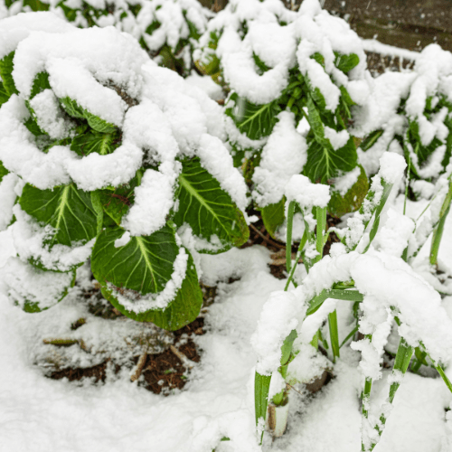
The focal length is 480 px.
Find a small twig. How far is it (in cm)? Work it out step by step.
Position in the image: (139, 365)
Endpoints: (133, 381), (146, 345)
Span in pixels = sqrt((146 - 133)^2 + (381 - 345)^2) = 38 px
Actual span: about 6.0 cm
Depth = focal length * actual span / span in pixels = 480 * 6.0 / 38 = 75.8 cm
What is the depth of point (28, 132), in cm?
70.6
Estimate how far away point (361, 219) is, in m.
0.537
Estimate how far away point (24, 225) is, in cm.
73.3
